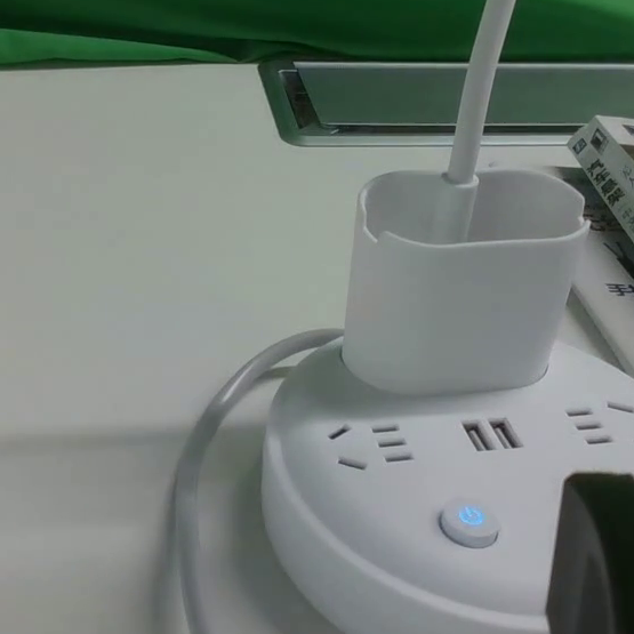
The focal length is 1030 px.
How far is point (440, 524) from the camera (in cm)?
27.5
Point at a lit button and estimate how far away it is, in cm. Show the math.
Location: (470, 523)
Edges: (438, 518), (499, 530)
Span in the image = sqrt((499 - 438)^2 + (530 - 518)^2) = 62 px
Actual span: about 1.6 cm
Depth = focal length * actual span / span in the image = 1030 * 1.6 / 62 = 26.6 cm
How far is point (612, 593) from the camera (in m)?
0.10
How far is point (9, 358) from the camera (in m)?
0.38
